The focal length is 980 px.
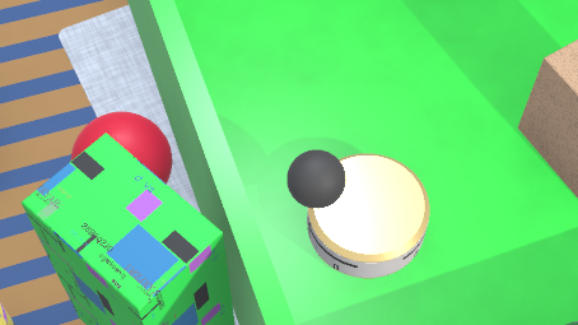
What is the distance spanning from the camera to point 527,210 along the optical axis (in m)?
0.709

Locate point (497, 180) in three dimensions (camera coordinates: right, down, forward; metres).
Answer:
(0.155, 0.013, 0.722)

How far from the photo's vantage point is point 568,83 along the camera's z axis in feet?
2.146

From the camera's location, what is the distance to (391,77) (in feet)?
2.522

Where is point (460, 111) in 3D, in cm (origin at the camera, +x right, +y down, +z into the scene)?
(13.3, -4.0, 75.3)

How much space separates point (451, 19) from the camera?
0.798m

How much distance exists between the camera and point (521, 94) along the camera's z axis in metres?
0.760

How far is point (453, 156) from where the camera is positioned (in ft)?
2.404

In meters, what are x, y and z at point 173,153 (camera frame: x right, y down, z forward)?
(-0.086, -0.007, 0.736)

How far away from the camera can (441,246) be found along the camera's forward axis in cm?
69.5

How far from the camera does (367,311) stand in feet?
2.202

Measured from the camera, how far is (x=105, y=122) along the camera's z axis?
671 mm
